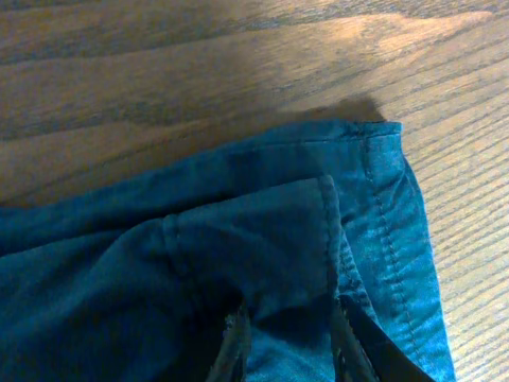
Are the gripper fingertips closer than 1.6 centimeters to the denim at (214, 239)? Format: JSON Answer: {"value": false}
